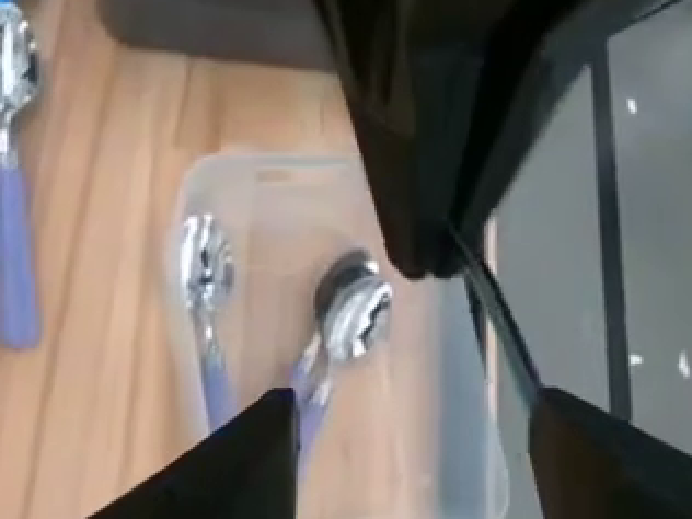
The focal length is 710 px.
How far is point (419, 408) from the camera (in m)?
0.432
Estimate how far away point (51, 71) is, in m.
0.375
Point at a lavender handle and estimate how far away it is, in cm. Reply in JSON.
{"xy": [16, 279], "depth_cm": 33.5}
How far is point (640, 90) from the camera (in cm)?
198.6
